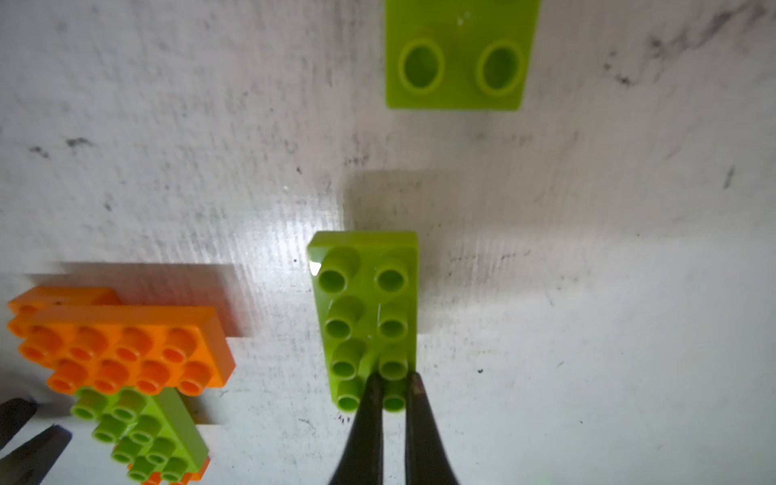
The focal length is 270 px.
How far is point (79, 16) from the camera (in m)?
0.074
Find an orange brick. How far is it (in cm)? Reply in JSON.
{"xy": [109, 347], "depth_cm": 9.9}
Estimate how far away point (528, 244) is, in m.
0.108
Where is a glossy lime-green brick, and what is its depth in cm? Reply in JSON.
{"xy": [149, 427], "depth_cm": 11.9}
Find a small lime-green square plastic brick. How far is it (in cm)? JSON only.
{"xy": [456, 44], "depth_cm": 5.7}
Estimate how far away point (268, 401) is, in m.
0.144
